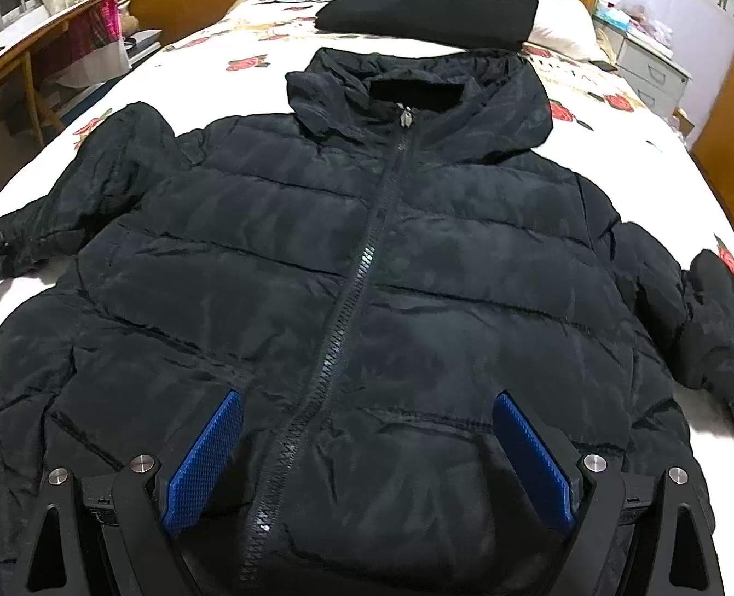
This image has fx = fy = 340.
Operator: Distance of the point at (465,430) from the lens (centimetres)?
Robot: Roughly 13.3 centimetres.
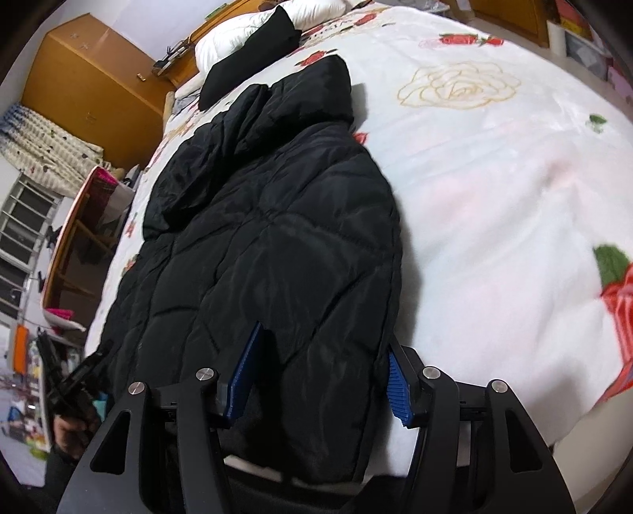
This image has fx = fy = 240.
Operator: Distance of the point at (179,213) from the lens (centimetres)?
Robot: Roughly 28.5 centimetres.
